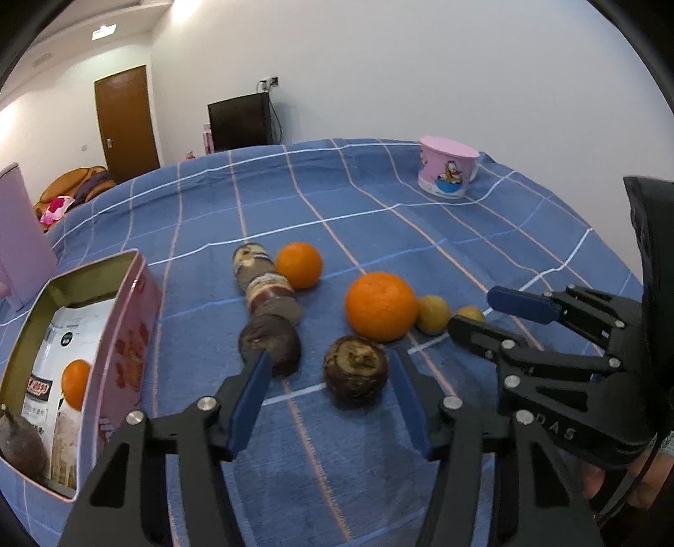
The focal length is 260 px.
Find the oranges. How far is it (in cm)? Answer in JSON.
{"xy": [381, 304], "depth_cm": 14.9}
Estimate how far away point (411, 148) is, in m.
0.412
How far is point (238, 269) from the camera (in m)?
0.187
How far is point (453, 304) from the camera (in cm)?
18.9
